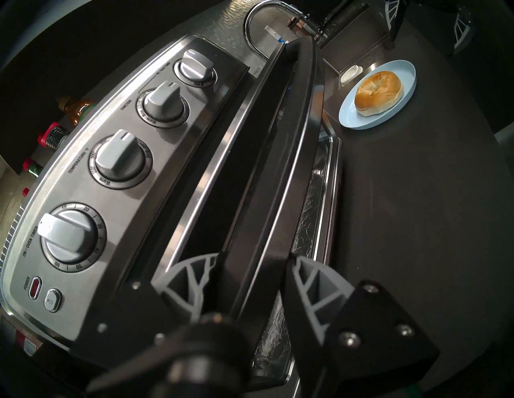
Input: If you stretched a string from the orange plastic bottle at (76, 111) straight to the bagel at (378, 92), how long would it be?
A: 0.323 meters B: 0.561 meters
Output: B: 0.561 meters
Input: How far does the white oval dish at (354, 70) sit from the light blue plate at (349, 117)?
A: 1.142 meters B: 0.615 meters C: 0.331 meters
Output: C: 0.331 meters
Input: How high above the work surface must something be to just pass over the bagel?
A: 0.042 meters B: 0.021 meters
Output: A: 0.042 meters
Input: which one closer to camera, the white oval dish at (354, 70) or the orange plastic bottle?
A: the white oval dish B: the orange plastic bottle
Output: B: the orange plastic bottle
